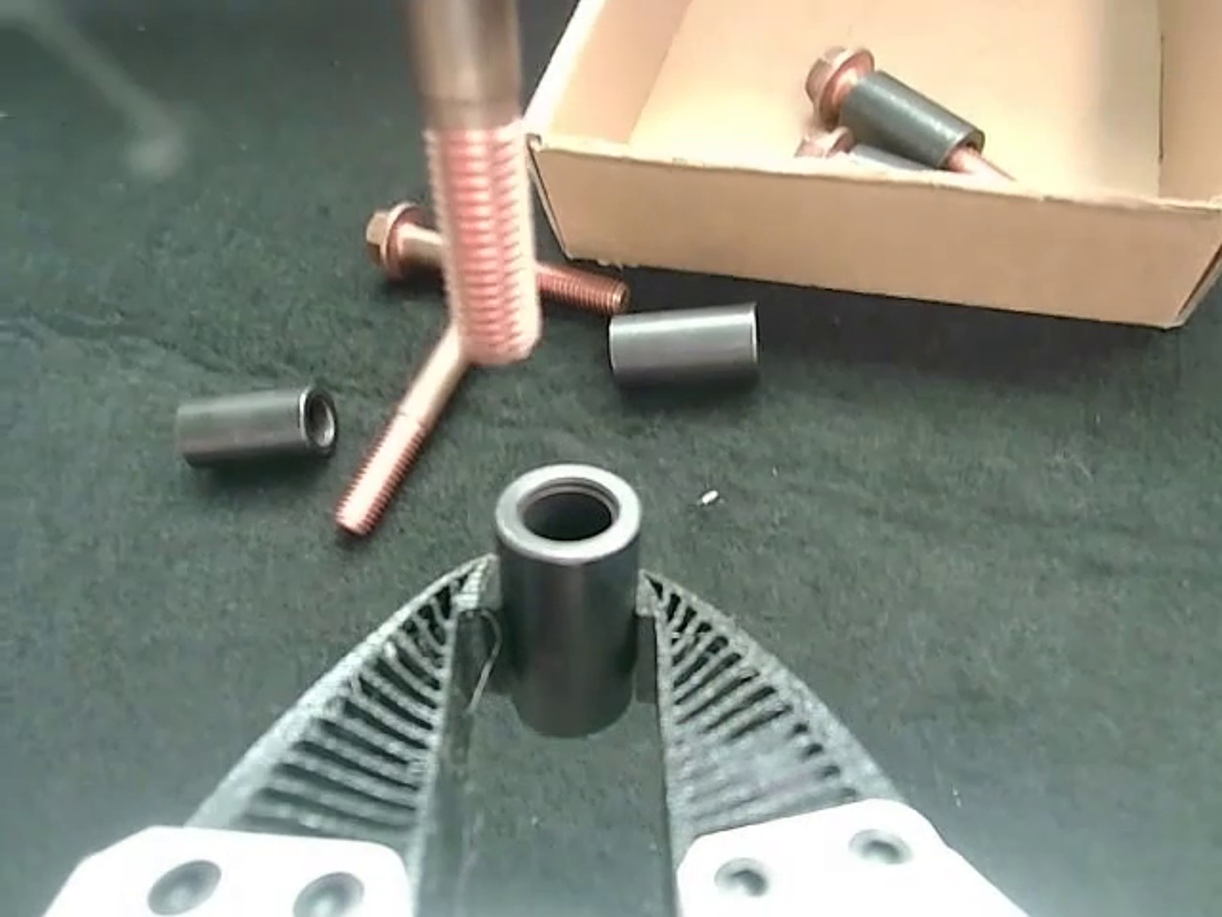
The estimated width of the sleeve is 1.8 cm.
